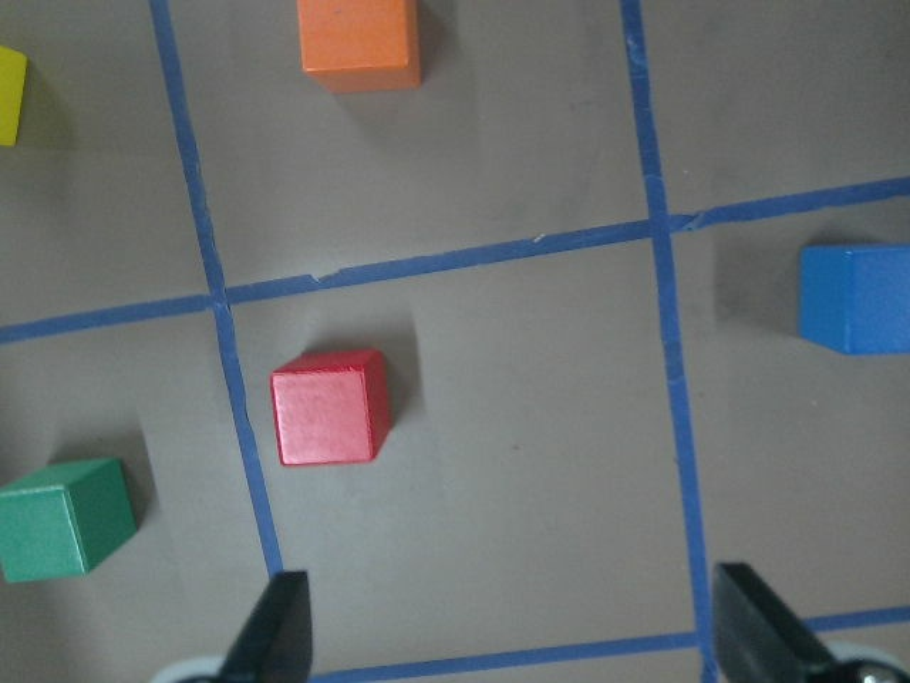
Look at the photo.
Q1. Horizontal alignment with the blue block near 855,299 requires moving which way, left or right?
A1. right

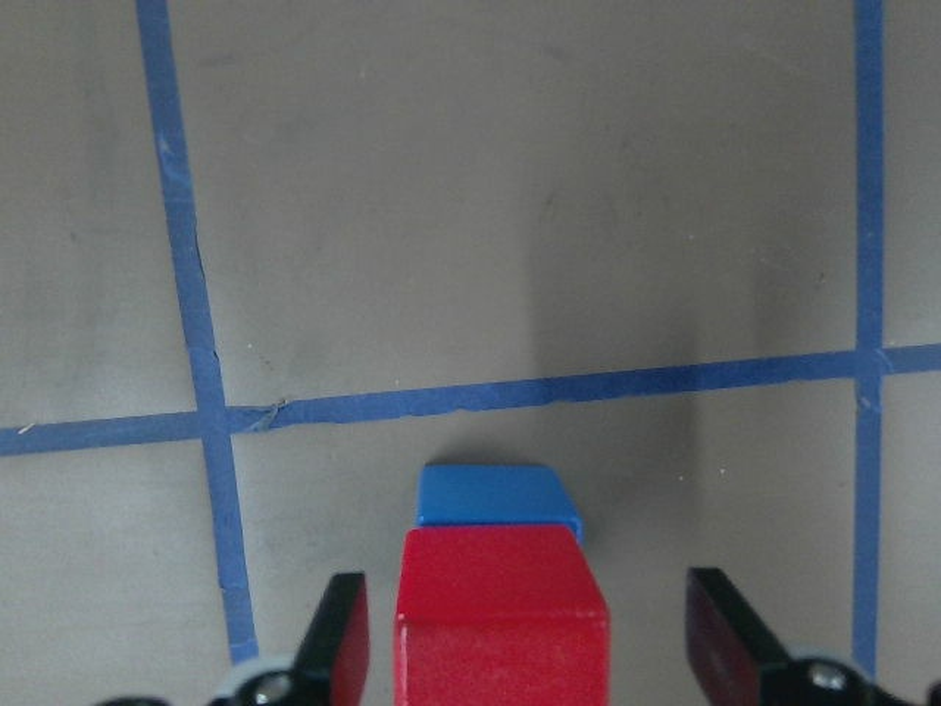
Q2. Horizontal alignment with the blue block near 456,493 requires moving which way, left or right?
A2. left

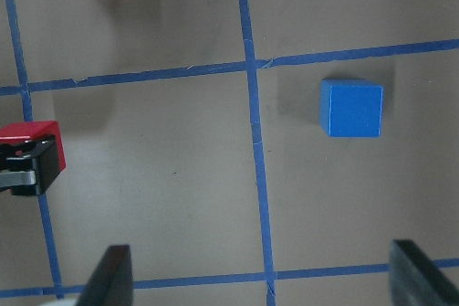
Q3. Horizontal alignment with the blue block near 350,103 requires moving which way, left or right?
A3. right

